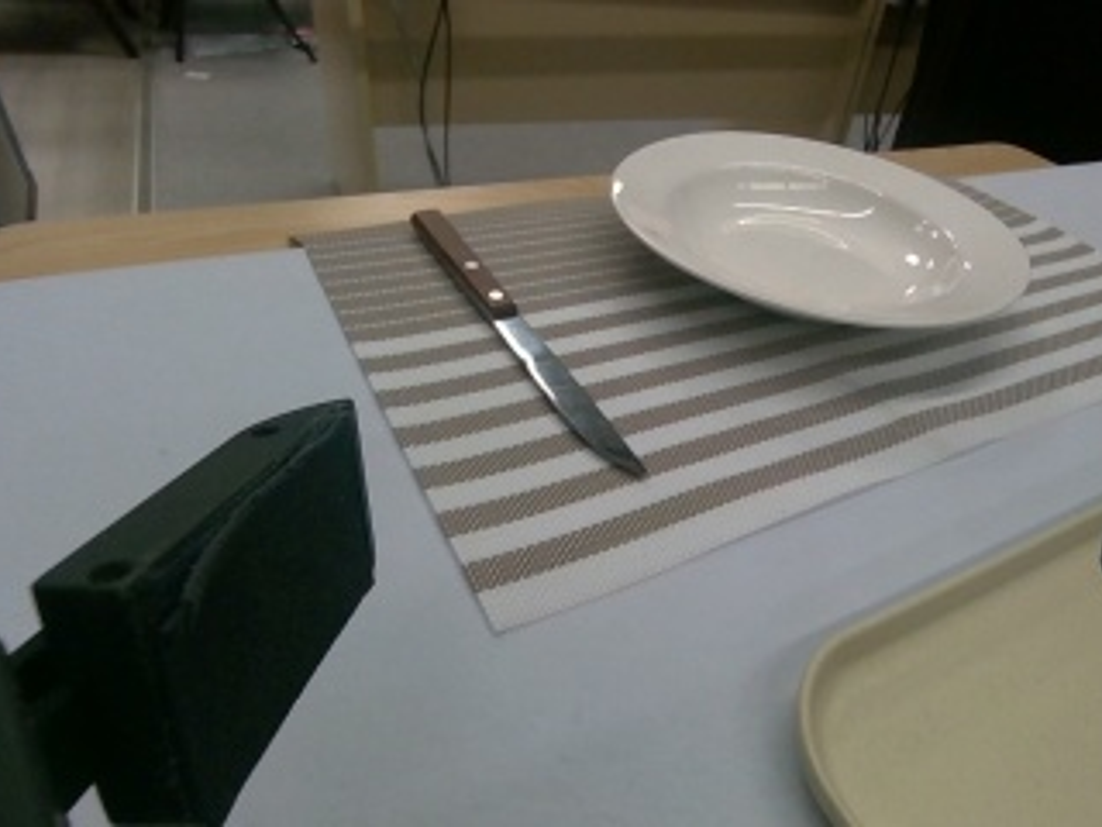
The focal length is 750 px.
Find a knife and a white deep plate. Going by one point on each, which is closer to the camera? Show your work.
Knife: at (521, 339), depth ≈ 31.5 cm
White deep plate: at (821, 225), depth ≈ 42.9 cm
Compare the depths: 31.5 < 42.9
Answer: knife
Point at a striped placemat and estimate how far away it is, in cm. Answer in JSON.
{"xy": [755, 404], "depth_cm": 30.7}
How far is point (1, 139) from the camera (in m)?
1.372
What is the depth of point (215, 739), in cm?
6.1
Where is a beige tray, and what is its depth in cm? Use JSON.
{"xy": [1034, 708], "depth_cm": 20.9}
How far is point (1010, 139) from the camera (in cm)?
127.1
